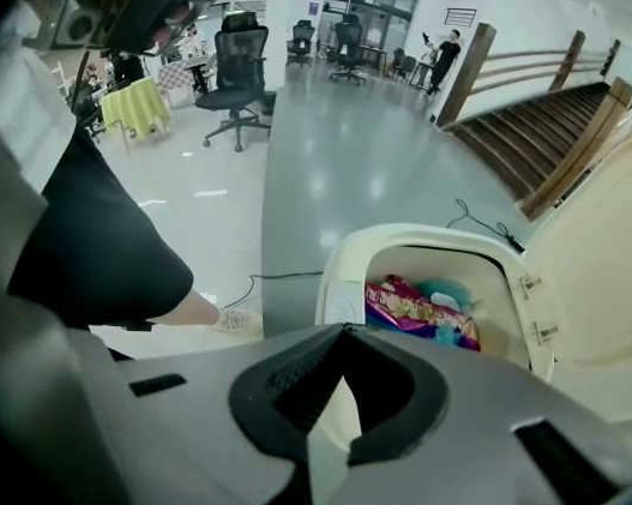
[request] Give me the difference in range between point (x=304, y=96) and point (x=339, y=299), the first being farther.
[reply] 146.9 centimeters
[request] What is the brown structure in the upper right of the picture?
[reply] A wooden staircase with railings
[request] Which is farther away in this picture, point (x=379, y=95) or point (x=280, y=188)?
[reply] Point (x=379, y=95)
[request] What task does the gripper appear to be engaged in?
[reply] The gripper appears to be putting items into, or taking them out of, an open bin containing colourful wrappers.
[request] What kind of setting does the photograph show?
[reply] It shows a spacious indoor room with a smooth, shiny floor and several office chairs.
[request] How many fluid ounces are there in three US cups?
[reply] There are 24 US fluid ounces in three US cups.
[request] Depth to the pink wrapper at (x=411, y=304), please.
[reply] 25.1 centimeters
